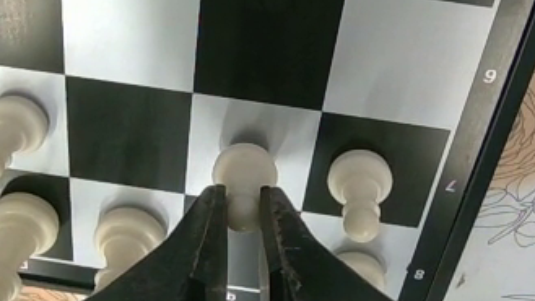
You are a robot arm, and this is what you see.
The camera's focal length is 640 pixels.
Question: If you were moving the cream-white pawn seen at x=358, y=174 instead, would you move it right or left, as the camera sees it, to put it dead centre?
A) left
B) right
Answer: A

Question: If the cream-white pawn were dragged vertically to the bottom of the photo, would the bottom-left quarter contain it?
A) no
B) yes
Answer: A

